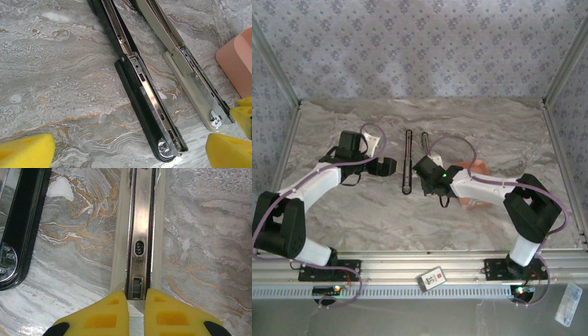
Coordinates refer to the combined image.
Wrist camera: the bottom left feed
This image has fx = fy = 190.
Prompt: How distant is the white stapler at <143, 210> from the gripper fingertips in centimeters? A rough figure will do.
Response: 5 cm

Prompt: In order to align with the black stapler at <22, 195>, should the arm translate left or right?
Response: left

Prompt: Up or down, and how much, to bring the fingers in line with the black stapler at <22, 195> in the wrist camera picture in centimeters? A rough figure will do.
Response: up 4 cm

